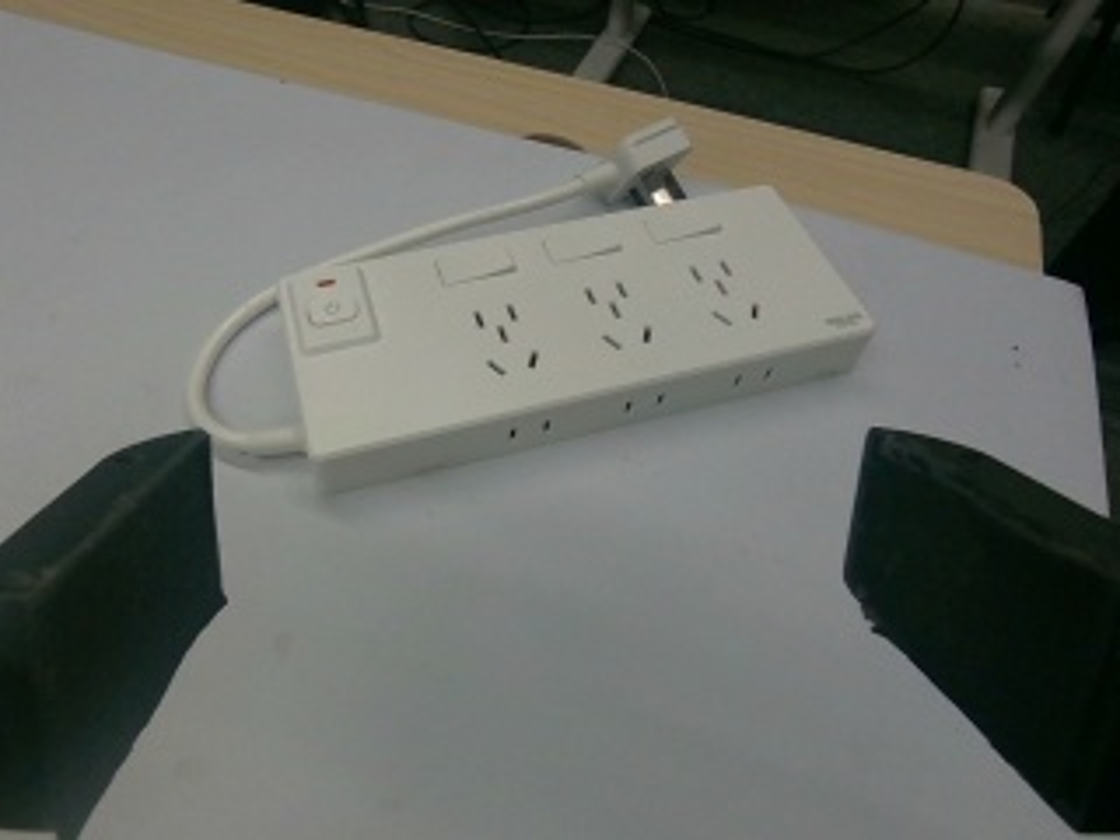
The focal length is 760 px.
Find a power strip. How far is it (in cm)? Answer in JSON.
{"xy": [505, 341], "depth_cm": 27.9}
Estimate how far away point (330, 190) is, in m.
0.36
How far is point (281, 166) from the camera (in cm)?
37.2
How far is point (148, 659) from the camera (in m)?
0.08
